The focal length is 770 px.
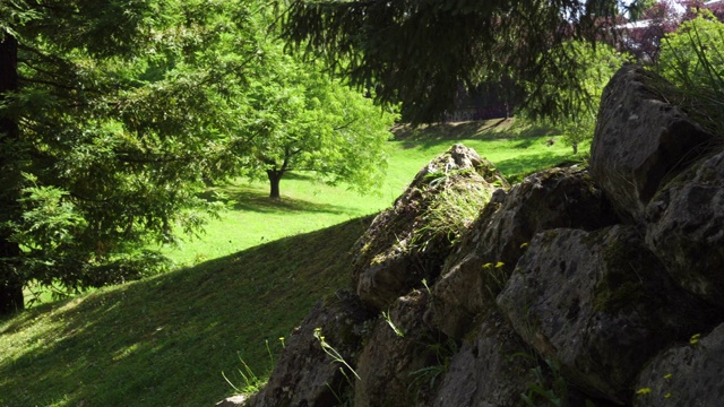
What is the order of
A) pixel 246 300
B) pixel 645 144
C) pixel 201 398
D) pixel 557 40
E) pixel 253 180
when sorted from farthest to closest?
pixel 253 180 > pixel 246 300 > pixel 557 40 > pixel 201 398 > pixel 645 144

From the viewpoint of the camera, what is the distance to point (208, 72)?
16.4 m

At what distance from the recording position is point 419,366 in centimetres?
449

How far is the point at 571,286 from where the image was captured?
351 cm

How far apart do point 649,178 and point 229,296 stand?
32.8ft

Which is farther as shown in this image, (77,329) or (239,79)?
(239,79)

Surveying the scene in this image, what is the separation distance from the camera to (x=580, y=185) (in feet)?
13.7

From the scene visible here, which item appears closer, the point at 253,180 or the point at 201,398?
the point at 201,398

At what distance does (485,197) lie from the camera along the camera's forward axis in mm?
5465

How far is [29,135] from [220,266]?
5374 millimetres

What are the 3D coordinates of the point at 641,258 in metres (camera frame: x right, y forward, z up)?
(1.22, 3.37, -0.24)

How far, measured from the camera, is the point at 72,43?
49.7 ft

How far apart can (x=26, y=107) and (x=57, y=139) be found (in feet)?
3.25

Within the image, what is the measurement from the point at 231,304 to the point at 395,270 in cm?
755

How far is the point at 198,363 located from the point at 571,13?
21.3 feet

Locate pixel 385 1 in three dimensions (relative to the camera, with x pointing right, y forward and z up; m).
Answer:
(0.28, 9.51, 2.48)

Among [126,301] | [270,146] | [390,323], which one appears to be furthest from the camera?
[270,146]

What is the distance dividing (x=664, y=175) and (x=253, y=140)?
564 inches

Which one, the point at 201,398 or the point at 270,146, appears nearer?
the point at 201,398

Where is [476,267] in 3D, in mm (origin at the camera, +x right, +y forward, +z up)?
(640, 4320, -356)

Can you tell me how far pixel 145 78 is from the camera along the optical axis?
33.1 metres

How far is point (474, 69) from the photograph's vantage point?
35.5 ft

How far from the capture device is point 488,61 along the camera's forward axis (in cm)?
1065
